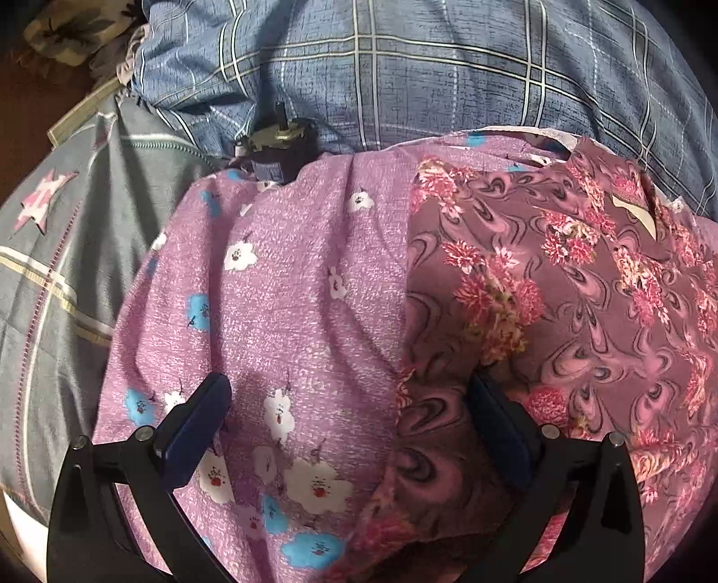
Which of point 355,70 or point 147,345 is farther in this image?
point 355,70

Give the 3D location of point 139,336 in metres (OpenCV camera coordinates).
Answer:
(-0.127, 0.026, 0.136)

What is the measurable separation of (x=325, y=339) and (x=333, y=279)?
0.032 m

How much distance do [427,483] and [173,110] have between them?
0.372 metres

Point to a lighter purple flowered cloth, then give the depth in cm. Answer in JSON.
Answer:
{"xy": [287, 287], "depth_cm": 13.7}

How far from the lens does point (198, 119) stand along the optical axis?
0.226m

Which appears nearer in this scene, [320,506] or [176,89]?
[320,506]

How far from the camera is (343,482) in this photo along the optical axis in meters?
0.083

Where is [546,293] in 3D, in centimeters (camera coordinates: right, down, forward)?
(9.1, 0.0, 10.1)

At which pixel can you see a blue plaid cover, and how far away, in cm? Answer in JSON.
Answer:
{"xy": [426, 67], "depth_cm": 16.0}

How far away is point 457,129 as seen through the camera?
19.3cm

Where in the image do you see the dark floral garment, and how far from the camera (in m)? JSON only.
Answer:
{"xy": [561, 278], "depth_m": 0.104}

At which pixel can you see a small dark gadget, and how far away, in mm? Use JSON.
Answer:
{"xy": [278, 148], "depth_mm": 215}

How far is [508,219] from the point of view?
12.5 centimetres

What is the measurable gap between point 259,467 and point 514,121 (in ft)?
0.954

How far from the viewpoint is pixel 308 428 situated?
0.094 metres

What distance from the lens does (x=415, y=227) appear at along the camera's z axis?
5.10 inches

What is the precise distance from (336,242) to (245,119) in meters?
0.191

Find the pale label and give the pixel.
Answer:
[637,215]

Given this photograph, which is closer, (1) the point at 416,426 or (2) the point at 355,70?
(1) the point at 416,426

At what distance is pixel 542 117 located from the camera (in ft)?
0.497

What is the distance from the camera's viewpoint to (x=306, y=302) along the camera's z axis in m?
0.122
